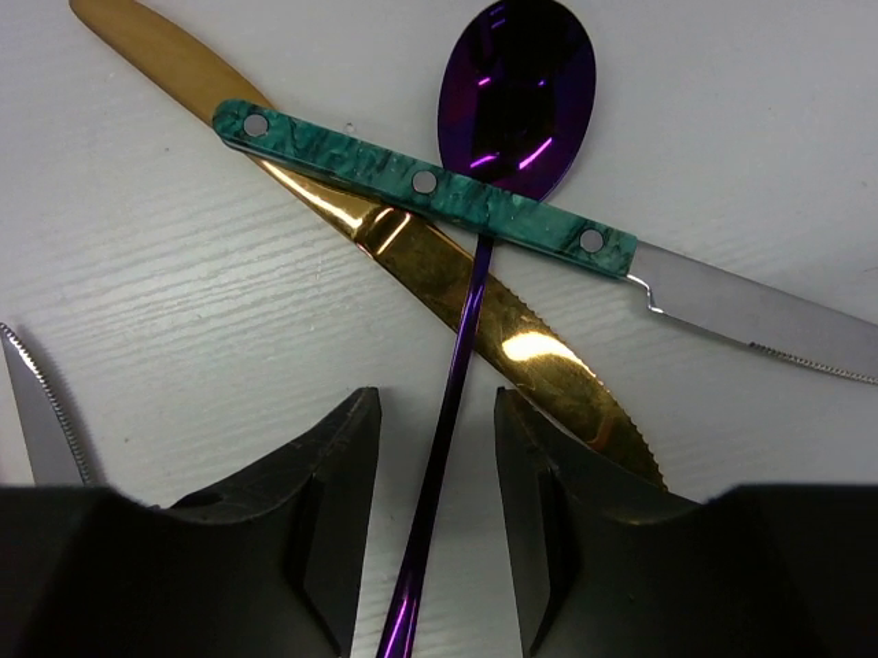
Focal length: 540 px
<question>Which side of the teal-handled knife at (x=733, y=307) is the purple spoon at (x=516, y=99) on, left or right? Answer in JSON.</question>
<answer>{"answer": "left"}</answer>
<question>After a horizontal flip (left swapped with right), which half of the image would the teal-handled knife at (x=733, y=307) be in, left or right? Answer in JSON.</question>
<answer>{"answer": "left"}</answer>
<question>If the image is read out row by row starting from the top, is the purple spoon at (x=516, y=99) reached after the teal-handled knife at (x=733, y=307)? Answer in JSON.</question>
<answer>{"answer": "no"}</answer>
